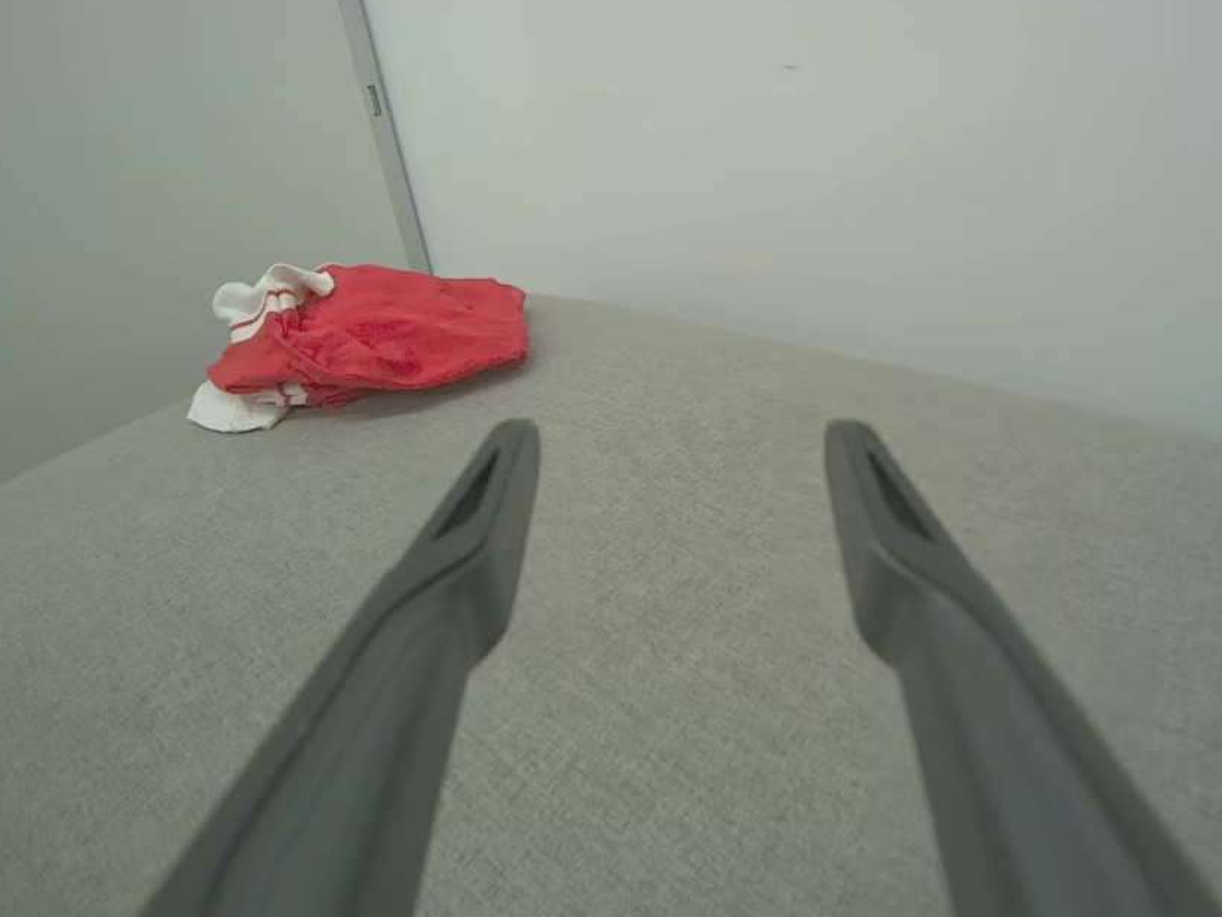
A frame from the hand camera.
In the real world, the longest dimension of the garment is about 19.7 centimetres.
The garment lies at roughly 42.6 centimetres from the camera.
